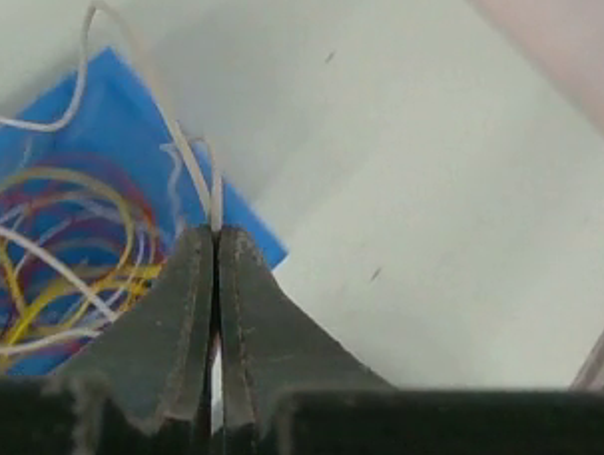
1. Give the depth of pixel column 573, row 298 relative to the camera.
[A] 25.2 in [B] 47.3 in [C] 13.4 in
A
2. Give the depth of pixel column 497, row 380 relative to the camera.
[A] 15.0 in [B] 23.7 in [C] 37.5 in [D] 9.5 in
B
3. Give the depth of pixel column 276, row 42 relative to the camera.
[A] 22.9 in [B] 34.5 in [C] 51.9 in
A
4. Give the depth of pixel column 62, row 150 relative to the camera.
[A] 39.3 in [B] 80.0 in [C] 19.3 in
C
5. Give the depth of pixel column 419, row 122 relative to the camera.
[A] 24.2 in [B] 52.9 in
A
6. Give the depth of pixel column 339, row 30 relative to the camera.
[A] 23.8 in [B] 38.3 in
A
